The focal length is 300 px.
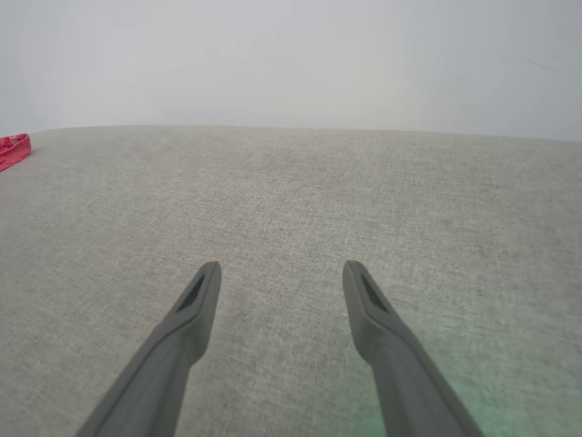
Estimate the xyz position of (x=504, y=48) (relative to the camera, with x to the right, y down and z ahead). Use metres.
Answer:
(0.229, -0.183, 0.324)

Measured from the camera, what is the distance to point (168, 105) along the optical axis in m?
0.487

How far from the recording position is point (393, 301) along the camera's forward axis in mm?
123

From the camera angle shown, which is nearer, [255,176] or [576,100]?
[255,176]

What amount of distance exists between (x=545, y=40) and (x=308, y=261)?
0.368 meters

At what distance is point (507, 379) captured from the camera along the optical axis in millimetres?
97

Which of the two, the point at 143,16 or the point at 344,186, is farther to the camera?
the point at 143,16

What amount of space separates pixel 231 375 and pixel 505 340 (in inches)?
3.83

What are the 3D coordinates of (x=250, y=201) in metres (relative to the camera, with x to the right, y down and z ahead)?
(-0.026, -0.011, 0.189)

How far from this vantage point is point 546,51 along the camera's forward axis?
0.314 m

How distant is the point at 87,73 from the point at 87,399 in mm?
582

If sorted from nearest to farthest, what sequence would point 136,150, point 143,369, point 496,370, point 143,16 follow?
point 143,369, point 496,370, point 136,150, point 143,16

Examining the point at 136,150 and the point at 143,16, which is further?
the point at 143,16

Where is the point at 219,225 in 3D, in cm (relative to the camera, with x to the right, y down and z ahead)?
(-4.2, 0.4, 17.3)

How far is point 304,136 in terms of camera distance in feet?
0.875

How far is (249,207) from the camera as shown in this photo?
183 mm

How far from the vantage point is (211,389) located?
0.104 m

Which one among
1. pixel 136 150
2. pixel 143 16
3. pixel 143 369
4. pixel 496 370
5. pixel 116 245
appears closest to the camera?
pixel 143 369

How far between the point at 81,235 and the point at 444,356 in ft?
0.685

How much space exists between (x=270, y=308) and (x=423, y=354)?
0.065 m

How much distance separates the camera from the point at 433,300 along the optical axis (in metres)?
0.121

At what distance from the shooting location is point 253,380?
0.343ft
